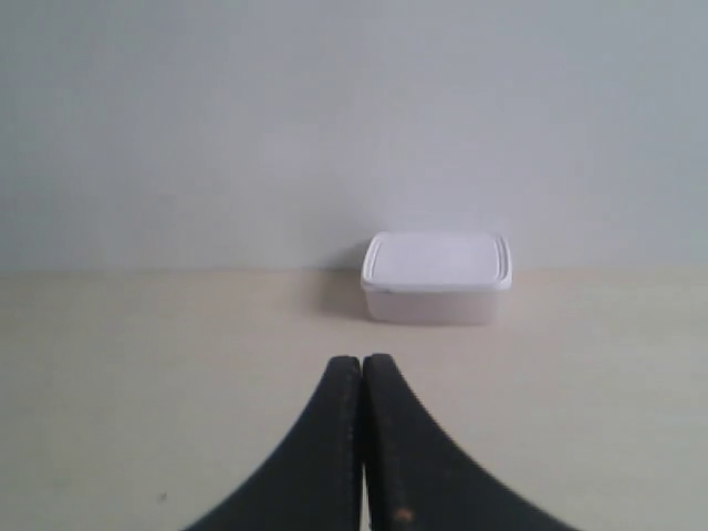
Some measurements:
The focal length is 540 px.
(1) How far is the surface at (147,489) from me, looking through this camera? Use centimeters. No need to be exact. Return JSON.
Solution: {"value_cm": 54}
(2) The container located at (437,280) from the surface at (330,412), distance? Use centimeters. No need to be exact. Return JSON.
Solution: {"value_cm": 60}
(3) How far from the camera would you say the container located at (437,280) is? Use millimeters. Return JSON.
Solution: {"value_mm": 677}
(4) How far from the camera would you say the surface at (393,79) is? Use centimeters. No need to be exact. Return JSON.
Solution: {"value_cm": 67}
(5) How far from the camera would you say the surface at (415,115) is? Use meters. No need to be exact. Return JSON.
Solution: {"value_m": 0.70}
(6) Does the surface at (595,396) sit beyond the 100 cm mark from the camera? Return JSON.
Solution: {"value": false}
